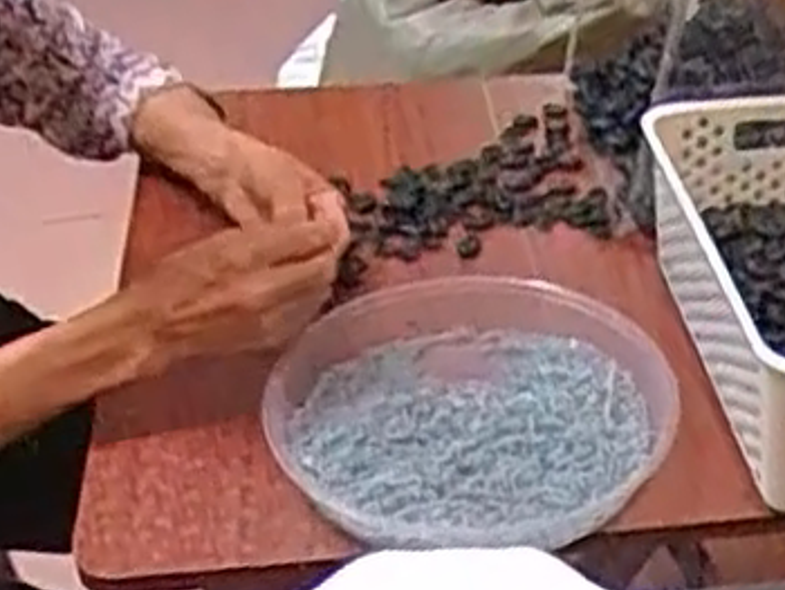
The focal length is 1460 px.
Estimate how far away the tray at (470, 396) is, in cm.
88.5
